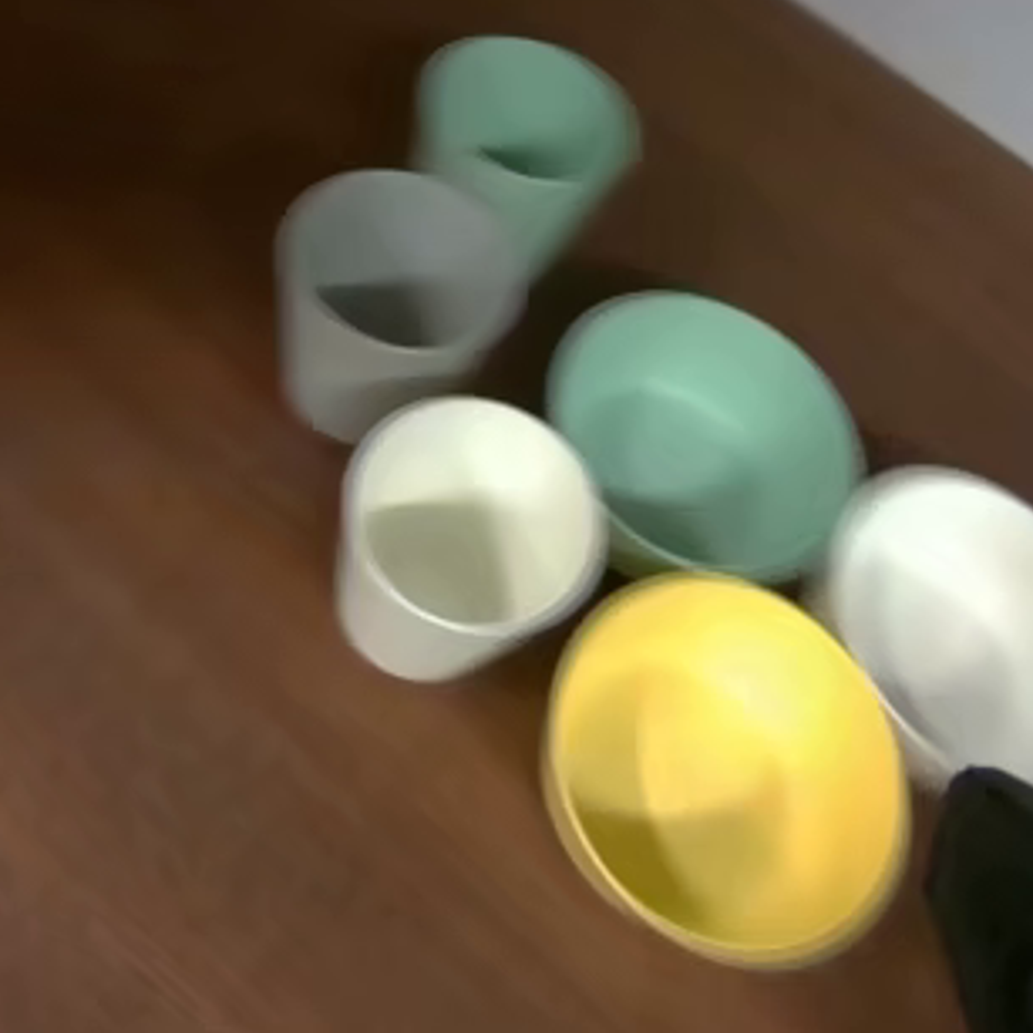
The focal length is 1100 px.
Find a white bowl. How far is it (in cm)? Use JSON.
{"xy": [964, 600], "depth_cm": 44.7}
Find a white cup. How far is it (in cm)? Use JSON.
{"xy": [476, 523], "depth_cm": 38.4}
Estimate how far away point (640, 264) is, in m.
0.505
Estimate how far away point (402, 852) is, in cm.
35.5
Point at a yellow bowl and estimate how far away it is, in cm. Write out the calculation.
Pixel: (725, 778)
Edges: (653, 926), (808, 616)
Apparent size = sqrt((808 - 653)**2 + (926 - 616)**2) = 347 px
Actual size ~ 11.6 cm
Depth = focal length * actual size / apparent size = 1100 * 11.6 / 347 = 36.8 cm
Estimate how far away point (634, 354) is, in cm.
44.7
